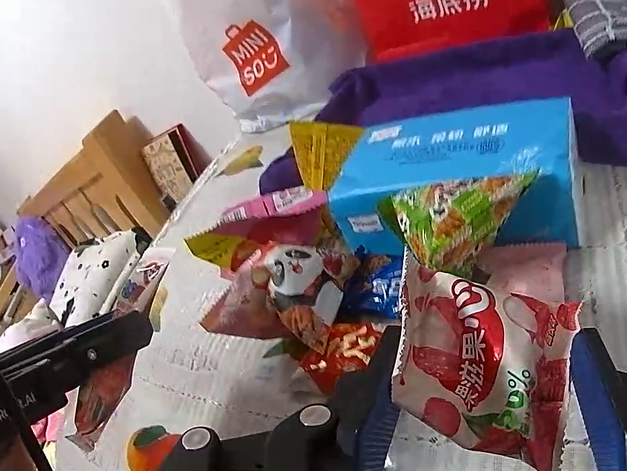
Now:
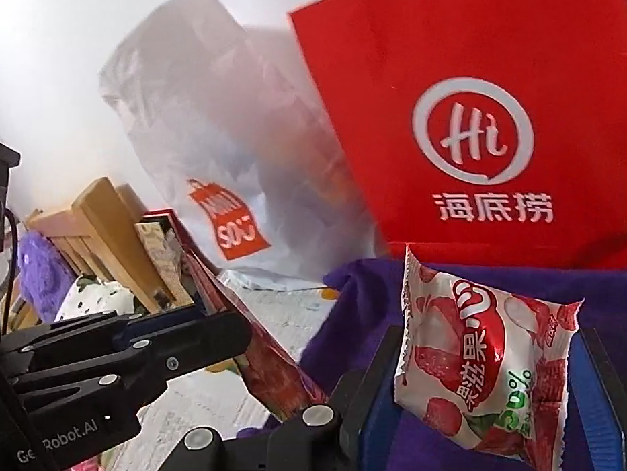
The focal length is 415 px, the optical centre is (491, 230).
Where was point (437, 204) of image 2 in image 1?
[412, 10]
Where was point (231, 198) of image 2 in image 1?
[261, 34]
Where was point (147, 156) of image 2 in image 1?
[194, 17]
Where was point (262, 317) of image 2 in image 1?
[276, 136]
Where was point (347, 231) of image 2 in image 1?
[346, 51]
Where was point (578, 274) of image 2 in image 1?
[509, 38]
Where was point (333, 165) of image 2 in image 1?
[335, 8]
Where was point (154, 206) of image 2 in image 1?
[159, 129]
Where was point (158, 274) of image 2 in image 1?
[162, 193]
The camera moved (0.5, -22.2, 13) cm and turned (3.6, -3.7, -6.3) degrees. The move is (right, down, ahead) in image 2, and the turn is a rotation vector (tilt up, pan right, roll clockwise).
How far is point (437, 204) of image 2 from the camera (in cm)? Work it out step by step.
In image 1: (412, 10)
Lens distortion: too large to triangulate
Estimated depth ≈ 33.0 cm
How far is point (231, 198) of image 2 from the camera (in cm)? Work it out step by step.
In image 1: (261, 34)
Lens distortion: too large to triangulate
Estimated depth ≈ 33.1 cm
